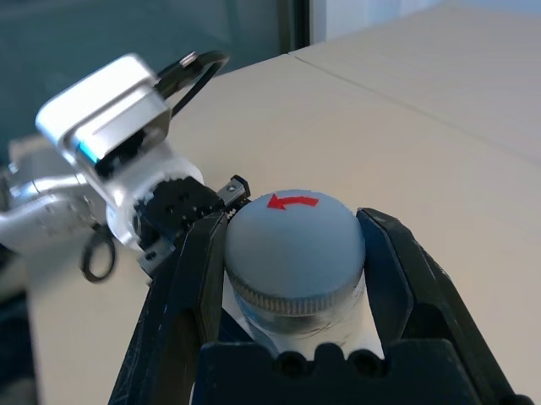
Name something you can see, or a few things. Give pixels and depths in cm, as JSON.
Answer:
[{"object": "ribbed cap", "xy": [293, 240], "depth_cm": 11.4}]

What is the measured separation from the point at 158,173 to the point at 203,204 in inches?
1.60

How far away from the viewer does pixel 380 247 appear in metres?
0.103

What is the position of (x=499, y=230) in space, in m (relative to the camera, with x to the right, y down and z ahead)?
(0.224, 0.027, 0.317)

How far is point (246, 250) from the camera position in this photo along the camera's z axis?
0.376ft

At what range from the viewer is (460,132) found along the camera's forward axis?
1.421 ft

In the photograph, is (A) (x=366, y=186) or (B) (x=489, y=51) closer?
(A) (x=366, y=186)

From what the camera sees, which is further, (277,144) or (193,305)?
(277,144)

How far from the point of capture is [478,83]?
0.513 metres

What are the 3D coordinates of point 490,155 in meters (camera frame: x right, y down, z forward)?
(0.267, -0.056, 0.392)

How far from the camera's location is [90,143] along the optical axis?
6.87 inches

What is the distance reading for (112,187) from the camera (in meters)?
0.206

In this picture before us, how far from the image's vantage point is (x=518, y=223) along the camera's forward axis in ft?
1.046

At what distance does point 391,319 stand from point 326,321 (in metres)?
0.027

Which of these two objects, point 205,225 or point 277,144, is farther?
point 277,144

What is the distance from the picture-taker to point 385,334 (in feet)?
0.315

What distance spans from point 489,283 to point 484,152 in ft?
0.620

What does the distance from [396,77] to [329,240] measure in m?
0.551
